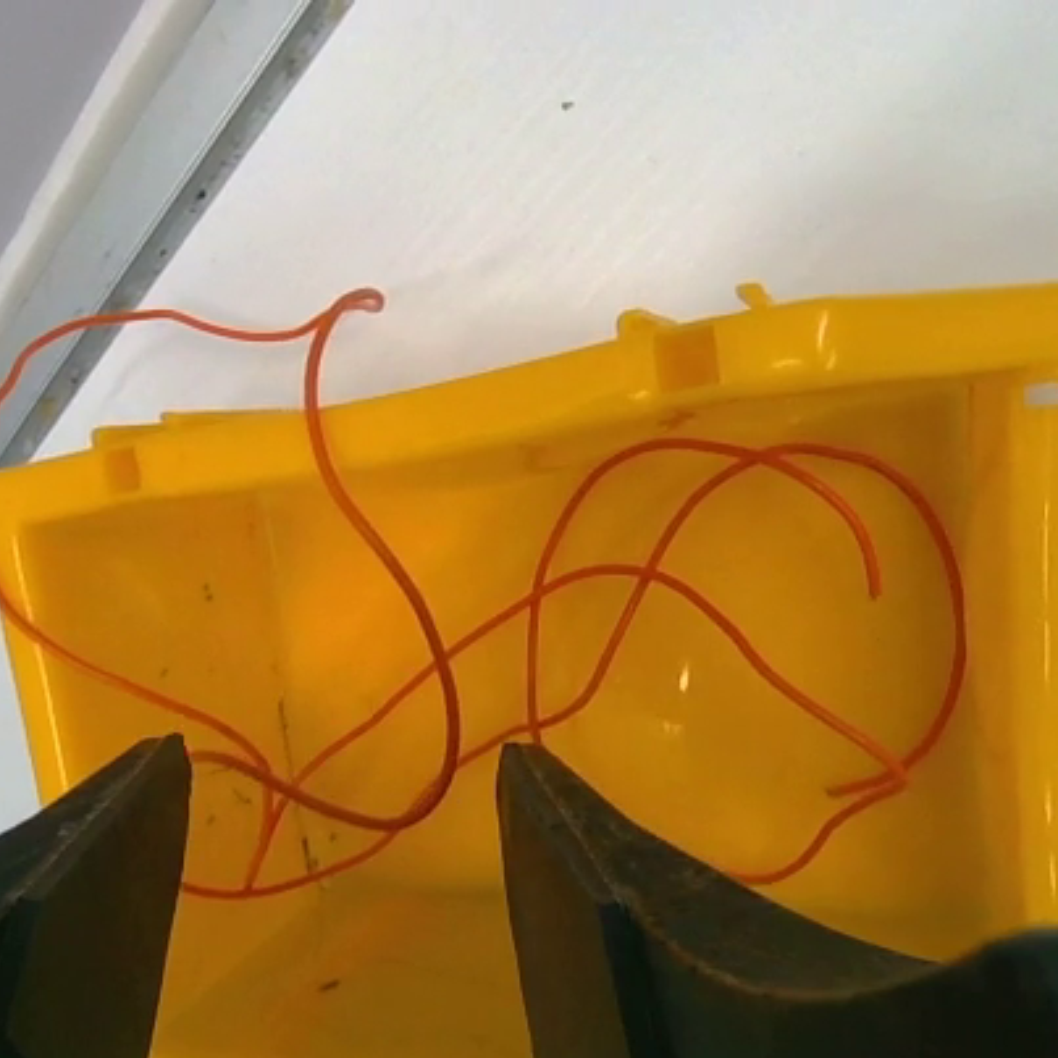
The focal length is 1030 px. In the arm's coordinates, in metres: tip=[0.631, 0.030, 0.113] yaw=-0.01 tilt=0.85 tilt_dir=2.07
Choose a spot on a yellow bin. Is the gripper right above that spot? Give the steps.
Yellow bin: pixel (347, 1009)
Spot straight below the gripper: (534, 662)
Offset right in the image ≈ -0.020 m
Offset up in the image ≈ -0.062 m
Image right, in the arm's axes = (cos(yaw), sin(yaw)) = (cos(-0.01), sin(-0.01)) = (1.000, -0.010)
Image up, in the arm's axes = (-sin(yaw), cos(yaw)) = (0.010, 1.000)
Move = offset right × image right + offset up × image up = -0.020 × (1.000, -0.010) + (-0.062) × (0.010, 1.000) = (-0.021, -0.062) m
Goal = tip + move = (0.631, 0.030) + (-0.021, -0.062) = (0.610, -0.032) m
Distance to move = √((-0.021)² + (-0.062)²) = 0.065 m
Lined up (within 0.02 m)? 0.065 ≥ 0.02, so no
